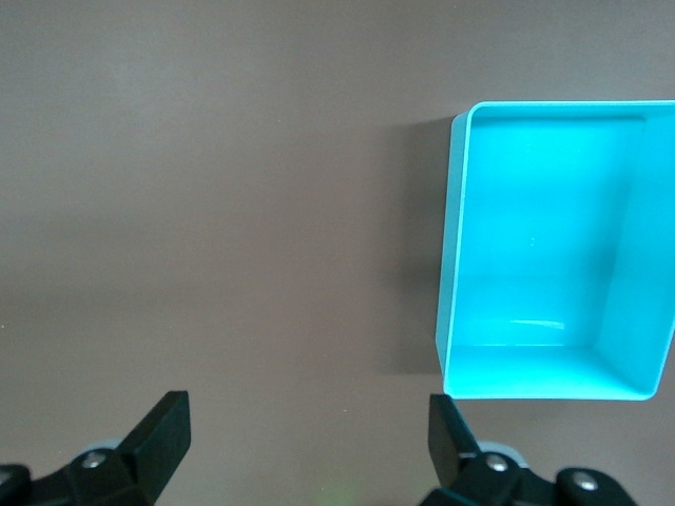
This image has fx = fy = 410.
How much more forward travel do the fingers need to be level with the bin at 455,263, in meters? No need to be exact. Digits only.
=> 0.25
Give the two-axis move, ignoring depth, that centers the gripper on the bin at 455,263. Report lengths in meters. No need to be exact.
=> 0.13 to the right, 0.02 up
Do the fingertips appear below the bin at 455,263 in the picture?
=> yes
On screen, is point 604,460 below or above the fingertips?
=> below
